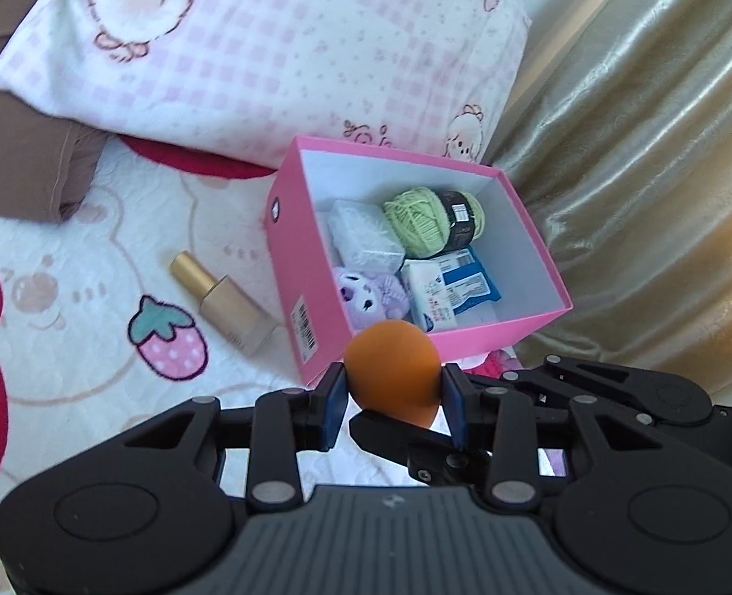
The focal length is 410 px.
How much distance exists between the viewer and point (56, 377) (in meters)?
0.251

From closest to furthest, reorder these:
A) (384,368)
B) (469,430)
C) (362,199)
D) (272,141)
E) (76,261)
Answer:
(469,430) → (384,368) → (76,261) → (272,141) → (362,199)

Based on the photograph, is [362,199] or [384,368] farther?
[362,199]

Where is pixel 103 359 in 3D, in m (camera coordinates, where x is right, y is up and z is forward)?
(-0.213, -0.052, 0.280)

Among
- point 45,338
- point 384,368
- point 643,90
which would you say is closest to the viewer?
point 384,368

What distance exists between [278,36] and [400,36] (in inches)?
6.12

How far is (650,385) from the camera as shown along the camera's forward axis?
151 millimetres

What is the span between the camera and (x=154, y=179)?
0.366 metres

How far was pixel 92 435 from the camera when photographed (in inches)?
9.75

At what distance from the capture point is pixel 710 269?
1.631 feet

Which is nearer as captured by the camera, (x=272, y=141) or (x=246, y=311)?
(x=246, y=311)

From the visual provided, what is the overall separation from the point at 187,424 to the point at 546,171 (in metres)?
0.801

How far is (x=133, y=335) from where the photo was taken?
0.989ft

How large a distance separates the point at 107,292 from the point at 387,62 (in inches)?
15.29

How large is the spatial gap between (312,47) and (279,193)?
6.48 inches

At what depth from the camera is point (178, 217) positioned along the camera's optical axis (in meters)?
0.366

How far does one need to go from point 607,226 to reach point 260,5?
0.670 metres

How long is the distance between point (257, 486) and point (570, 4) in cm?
96.8

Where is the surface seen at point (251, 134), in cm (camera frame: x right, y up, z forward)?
(-12.0, 16.7, 38.8)

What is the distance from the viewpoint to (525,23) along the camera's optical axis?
0.513 m

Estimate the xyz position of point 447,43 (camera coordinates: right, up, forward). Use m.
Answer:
(0.101, 0.326, 0.445)

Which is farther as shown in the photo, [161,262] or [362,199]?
[362,199]

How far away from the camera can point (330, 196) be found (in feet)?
1.442
